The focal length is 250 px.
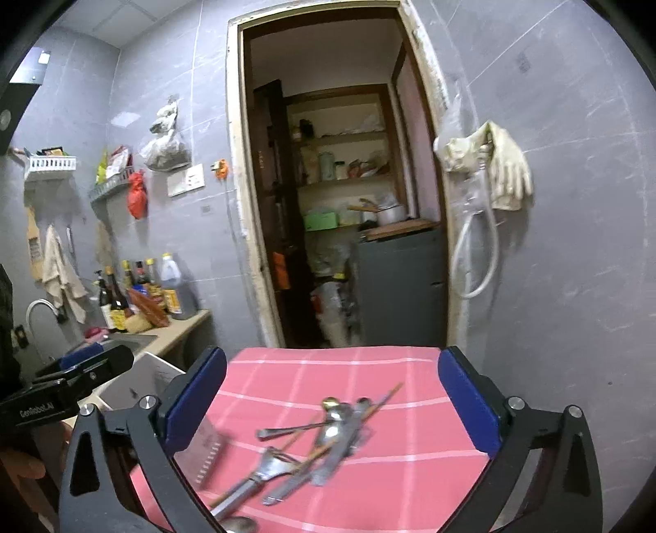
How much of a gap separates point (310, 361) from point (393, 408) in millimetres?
202

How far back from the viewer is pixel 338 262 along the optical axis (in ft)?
6.884

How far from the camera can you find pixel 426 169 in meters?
1.385

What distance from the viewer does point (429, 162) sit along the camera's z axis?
4.290 feet

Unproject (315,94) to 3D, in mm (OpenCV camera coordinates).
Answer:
(-112, -1471, 1657)

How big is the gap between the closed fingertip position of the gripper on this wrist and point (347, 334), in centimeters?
179.9

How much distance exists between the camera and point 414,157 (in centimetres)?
157.4

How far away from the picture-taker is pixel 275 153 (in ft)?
4.837

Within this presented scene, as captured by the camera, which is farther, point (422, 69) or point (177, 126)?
point (177, 126)

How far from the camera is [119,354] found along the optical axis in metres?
0.122

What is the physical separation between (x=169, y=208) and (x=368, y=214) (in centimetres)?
147.1

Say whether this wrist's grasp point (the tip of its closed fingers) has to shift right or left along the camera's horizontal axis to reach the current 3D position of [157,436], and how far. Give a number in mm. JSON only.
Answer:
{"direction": "left", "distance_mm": 51}

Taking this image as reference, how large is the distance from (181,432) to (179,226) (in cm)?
95.3

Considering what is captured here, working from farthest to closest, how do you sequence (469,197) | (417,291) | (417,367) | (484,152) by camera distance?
(417,291) → (469,197) → (484,152) → (417,367)

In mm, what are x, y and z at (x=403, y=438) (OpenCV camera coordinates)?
(100, 217, 281)

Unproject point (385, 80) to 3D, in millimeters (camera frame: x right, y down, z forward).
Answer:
(449, -1589, 1560)

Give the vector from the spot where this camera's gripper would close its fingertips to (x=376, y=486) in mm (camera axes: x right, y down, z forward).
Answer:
(53, 206, 86)

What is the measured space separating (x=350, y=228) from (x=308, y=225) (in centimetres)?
35.2

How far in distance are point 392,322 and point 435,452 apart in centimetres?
101.7

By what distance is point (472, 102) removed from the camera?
0.603 meters

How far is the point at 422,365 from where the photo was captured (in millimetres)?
416

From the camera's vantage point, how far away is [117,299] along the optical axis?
2.381 feet

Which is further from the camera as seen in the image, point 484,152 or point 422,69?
point 422,69

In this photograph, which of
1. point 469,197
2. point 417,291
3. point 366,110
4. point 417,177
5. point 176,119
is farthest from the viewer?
point 366,110

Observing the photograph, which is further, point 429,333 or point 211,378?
point 429,333

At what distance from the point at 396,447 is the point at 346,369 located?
0.651 ft

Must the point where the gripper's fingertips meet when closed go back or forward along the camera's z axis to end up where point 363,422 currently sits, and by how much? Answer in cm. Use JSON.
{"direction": "forward", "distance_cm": 19.6}
